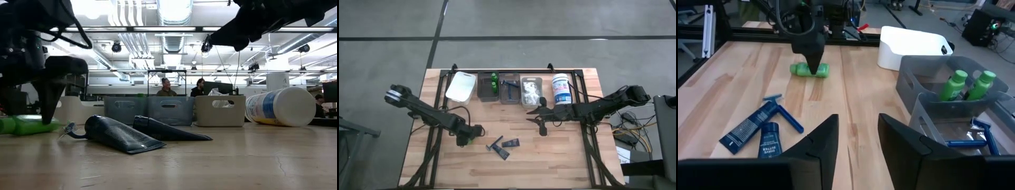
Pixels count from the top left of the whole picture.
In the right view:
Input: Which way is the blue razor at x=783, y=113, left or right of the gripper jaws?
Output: left
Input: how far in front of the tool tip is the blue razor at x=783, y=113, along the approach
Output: 20.7 centimeters
